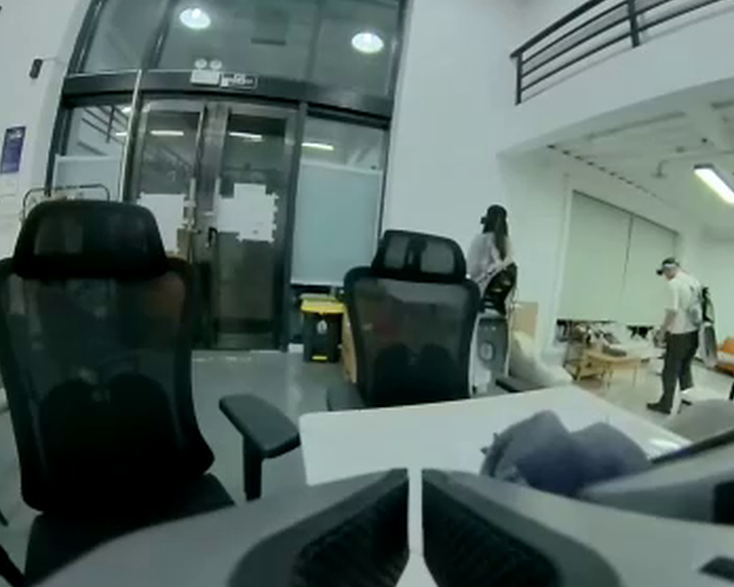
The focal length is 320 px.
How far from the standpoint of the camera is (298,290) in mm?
3231

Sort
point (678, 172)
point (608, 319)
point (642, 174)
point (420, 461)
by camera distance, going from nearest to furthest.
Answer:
point (420, 461)
point (678, 172)
point (642, 174)
point (608, 319)

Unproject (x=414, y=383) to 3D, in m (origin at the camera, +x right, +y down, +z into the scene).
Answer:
(0.163, 0.317, 1.085)

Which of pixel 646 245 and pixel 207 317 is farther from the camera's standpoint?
pixel 646 245

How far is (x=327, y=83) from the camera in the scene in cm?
293.0

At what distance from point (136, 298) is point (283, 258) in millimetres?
2453

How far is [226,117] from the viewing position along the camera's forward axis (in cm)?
281.9

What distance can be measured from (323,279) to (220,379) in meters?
1.363

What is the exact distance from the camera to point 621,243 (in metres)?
3.856

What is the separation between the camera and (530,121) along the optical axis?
2.688 m

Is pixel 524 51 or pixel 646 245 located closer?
pixel 524 51

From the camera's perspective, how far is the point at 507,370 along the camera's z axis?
9.236 ft

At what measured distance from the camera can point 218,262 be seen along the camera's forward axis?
299.4 centimetres

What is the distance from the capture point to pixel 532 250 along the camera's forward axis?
11.365 ft

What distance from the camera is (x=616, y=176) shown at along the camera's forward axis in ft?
11.643

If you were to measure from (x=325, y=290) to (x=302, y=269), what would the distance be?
1.033ft

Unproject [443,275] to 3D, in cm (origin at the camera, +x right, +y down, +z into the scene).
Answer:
(27.9, -6.8, 113.7)

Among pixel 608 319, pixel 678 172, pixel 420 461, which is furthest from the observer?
pixel 608 319

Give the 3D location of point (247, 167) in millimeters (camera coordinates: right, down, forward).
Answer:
(-1154, -1201, 2944)

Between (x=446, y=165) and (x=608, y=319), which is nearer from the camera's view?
(x=446, y=165)

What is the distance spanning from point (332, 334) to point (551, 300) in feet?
9.068

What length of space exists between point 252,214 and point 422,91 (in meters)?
2.094

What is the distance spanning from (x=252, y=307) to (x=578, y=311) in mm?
4118
